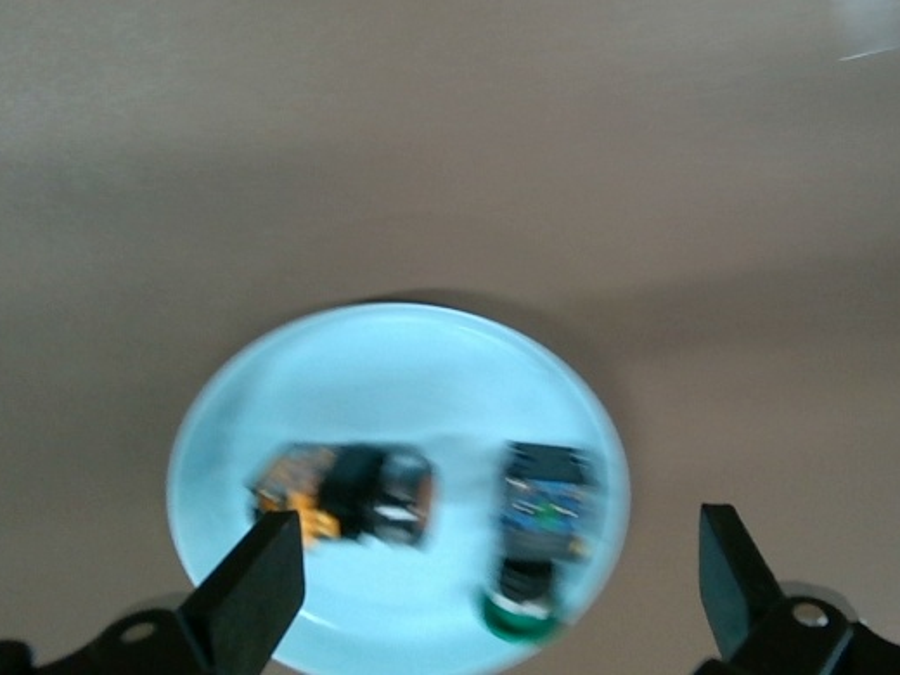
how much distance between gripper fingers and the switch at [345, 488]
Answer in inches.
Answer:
4.5
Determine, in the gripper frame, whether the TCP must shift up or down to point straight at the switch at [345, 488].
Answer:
down
